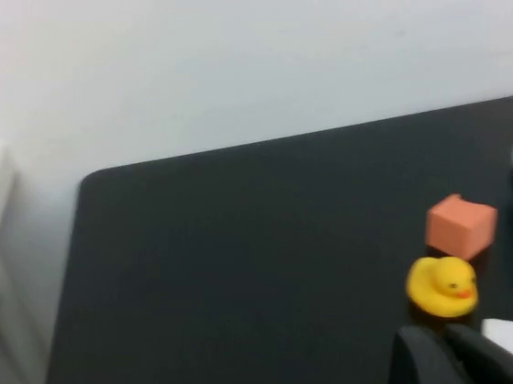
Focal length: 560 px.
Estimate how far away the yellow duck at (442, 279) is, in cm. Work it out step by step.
Physical span: about 4.9 cm
Endpoints: (442, 257), (442, 318)
Apparent span = 318 - 257 = 61 px
Depth = focal length * physical span / apparent span = 560 * 4.9 / 61 = 45.0 cm
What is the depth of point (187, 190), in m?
0.682
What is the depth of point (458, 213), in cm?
51.3
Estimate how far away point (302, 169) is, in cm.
68.7
